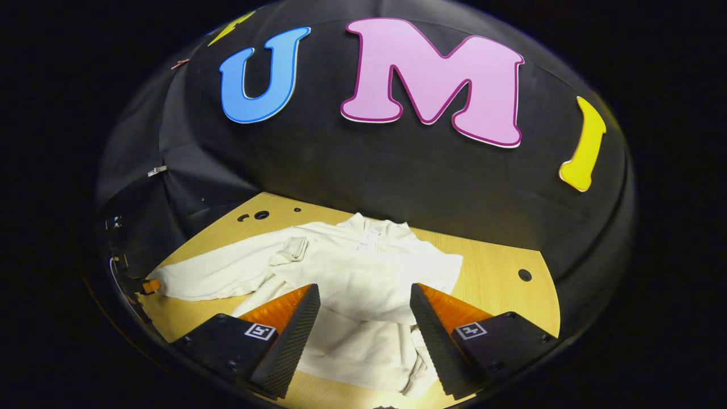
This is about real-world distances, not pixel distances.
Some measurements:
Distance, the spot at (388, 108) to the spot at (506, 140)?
Around 24.2 centimeters
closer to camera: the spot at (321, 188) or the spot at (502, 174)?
The spot at (502, 174)
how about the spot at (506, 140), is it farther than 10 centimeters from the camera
Yes
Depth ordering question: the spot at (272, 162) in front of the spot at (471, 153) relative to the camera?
No
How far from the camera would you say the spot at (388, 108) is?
Around 28.4 centimeters
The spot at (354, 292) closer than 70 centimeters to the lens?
Yes
